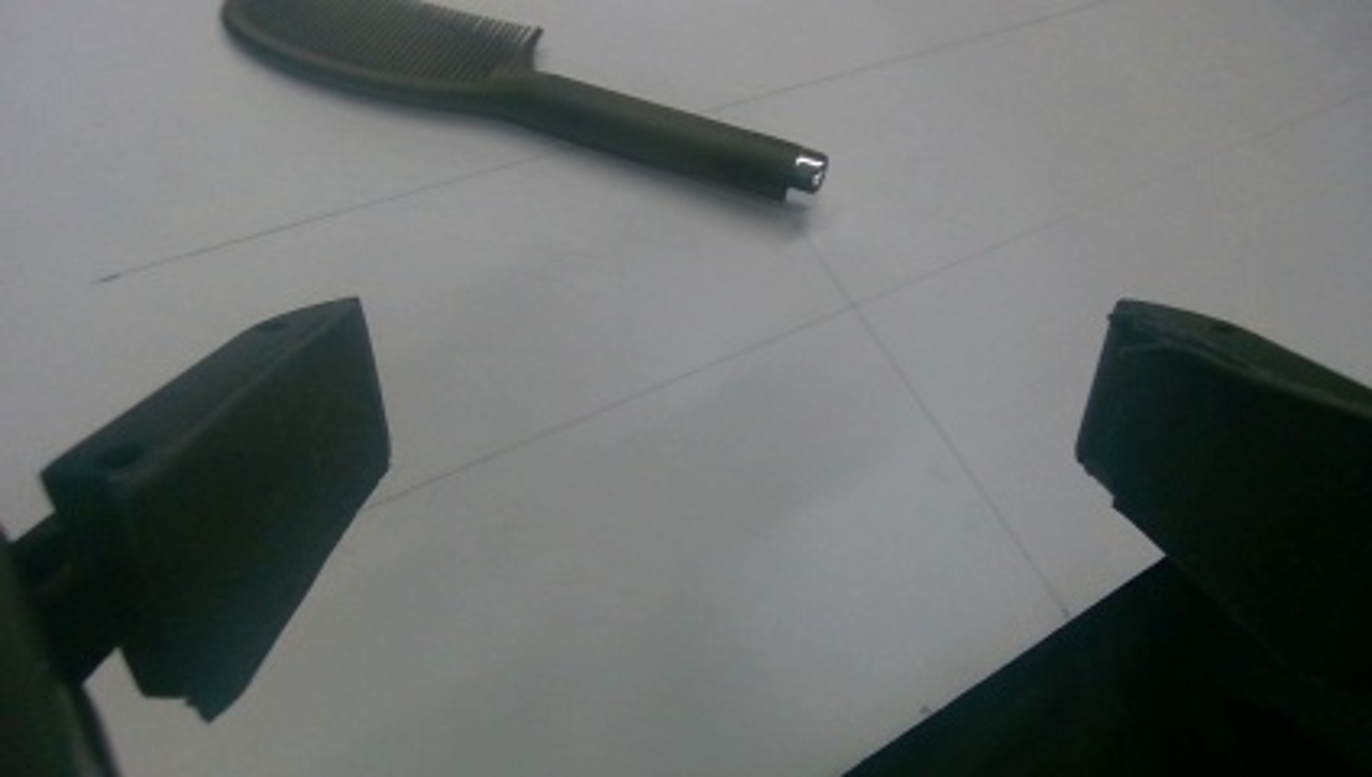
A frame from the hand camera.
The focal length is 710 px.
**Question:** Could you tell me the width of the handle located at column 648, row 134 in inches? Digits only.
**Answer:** 0.7

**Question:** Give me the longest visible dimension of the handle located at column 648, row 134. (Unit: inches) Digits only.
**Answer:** 4.3

